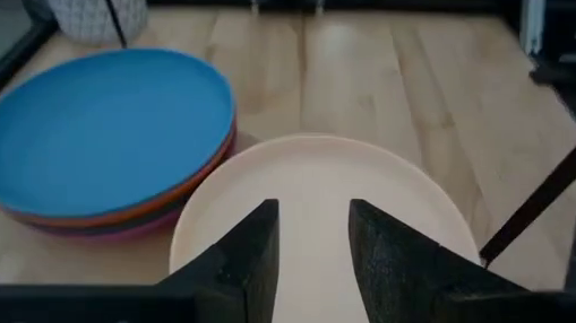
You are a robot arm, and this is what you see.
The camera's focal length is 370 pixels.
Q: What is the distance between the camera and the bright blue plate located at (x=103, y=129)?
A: 32.4 cm
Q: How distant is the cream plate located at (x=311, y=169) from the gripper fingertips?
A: 19.9 cm
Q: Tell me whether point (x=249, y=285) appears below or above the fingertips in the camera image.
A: Below
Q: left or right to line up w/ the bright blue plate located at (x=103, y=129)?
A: Left
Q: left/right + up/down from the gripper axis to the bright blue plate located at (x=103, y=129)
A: Left: 17.4 cm; down: 3.3 cm
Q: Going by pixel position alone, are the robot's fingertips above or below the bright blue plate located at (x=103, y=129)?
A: Below
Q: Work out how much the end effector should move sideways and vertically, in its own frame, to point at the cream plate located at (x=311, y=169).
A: Right: 1.0 cm; down: 6.1 cm
